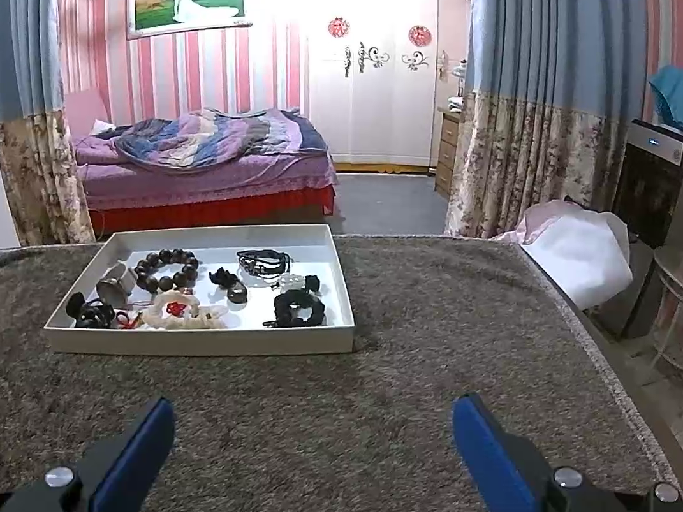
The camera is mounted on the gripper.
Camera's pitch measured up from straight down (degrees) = 62
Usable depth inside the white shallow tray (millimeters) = 29
